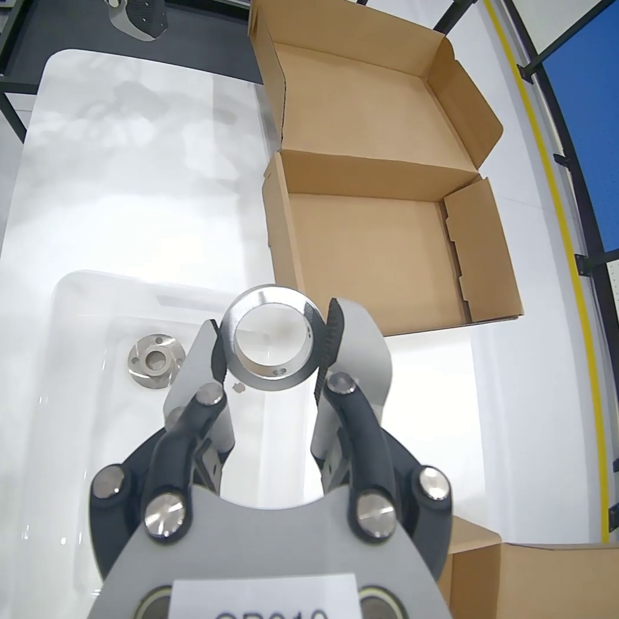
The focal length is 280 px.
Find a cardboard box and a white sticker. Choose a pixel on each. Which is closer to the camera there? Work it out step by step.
Cardboard box: pixel (382, 213), depth: about 41.5 cm
White sticker: pixel (330, 596), depth: about 4.6 cm
Depths: 4.6 < 41.5
Closer to the camera: white sticker
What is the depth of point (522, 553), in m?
0.286
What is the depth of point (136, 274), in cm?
30.4
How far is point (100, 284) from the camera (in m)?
0.223
